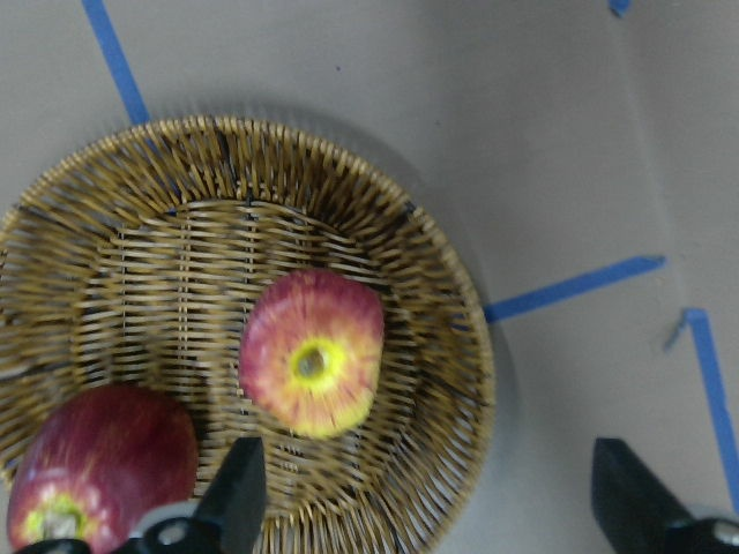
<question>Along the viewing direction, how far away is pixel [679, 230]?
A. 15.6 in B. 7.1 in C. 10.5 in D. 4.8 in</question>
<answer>C</answer>
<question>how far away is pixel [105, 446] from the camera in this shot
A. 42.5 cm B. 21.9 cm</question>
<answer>B</answer>
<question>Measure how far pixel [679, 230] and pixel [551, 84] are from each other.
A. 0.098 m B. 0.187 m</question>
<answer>A</answer>
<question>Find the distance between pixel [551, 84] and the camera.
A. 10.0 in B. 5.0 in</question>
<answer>A</answer>
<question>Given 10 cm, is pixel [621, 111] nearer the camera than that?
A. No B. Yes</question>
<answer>A</answer>
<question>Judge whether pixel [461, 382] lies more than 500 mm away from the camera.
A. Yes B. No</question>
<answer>B</answer>
